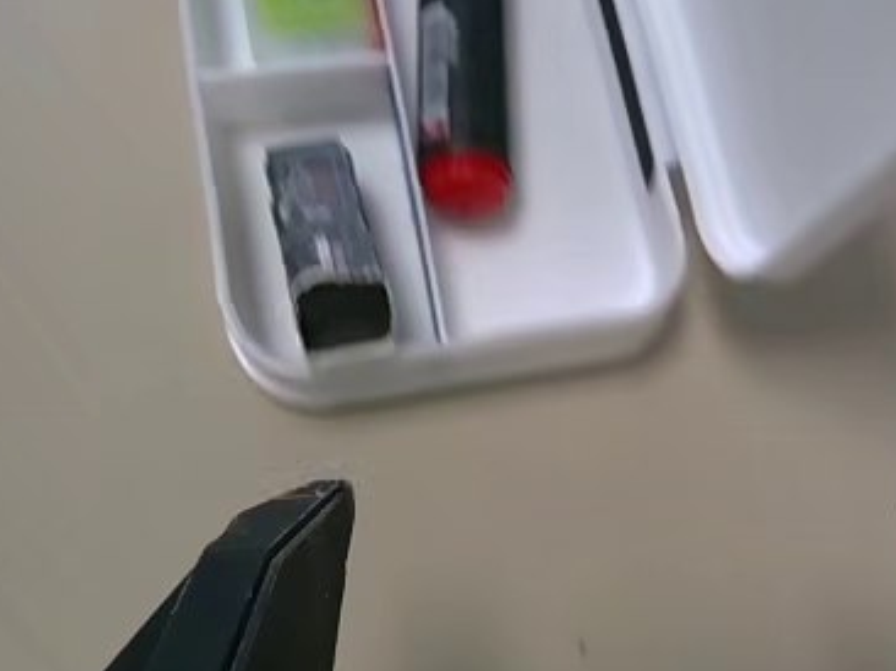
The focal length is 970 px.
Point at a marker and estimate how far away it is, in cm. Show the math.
Pixel: (459, 42)
Endpoints: (419, 47), (505, 47)
Size in the image = 505 - 419 = 86 px
Actual size ≈ 1.7 cm
Distance = focal length · actual size / size in the image = 970 · 1.7 / 86 = 19.2 cm
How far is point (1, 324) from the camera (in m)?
0.177
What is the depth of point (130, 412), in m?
0.176
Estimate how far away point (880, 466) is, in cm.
19.3
